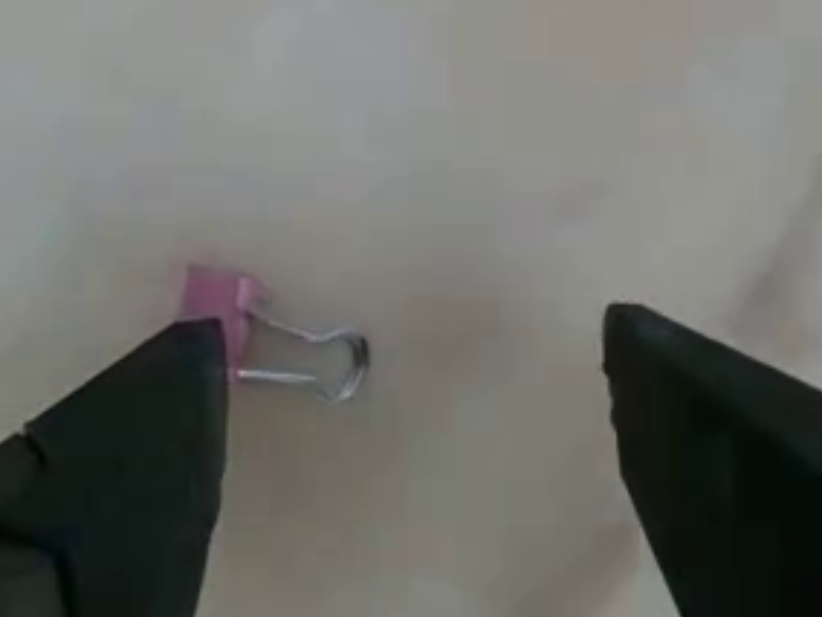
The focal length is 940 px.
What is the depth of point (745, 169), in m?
0.126
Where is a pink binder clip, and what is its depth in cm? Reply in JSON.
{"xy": [221, 296], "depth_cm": 11.5}
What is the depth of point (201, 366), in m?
0.091
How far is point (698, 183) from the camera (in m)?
0.125
